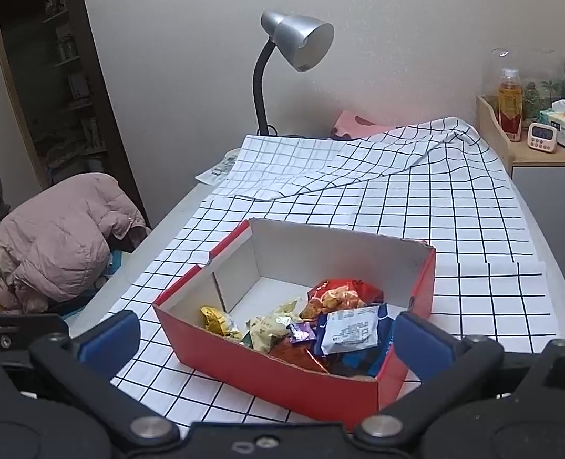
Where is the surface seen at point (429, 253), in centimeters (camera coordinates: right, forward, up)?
(18.1, 45.8, -2.9)

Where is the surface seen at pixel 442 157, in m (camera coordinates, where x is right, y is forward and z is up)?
(0.384, 0.872, 0.169)

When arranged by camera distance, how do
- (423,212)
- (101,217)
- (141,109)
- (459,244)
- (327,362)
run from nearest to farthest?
1. (327,362)
2. (459,244)
3. (423,212)
4. (101,217)
5. (141,109)

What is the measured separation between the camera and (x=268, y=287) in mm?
615

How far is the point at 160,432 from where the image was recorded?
5.4 cm

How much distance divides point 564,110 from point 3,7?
3694 mm

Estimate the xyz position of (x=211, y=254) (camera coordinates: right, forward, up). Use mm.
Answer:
(-97, 528, -34)

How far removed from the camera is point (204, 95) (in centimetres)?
124.7

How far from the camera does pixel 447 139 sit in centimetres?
89.5

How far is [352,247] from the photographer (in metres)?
0.520

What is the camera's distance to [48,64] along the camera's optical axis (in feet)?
9.526

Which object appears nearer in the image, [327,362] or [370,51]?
[327,362]

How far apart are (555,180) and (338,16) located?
749 mm

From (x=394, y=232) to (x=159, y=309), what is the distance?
0.436 meters

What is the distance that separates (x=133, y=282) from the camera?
689 millimetres

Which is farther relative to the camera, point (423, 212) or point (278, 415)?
point (423, 212)

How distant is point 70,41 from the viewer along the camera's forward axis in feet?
8.656

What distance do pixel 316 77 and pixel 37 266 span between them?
1.044 metres

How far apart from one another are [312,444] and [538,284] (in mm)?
579

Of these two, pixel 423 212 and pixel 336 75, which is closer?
pixel 423 212

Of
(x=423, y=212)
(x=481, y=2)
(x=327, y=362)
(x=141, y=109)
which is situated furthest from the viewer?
(x=141, y=109)

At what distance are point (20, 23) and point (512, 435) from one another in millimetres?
3779

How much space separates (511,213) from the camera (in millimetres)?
663
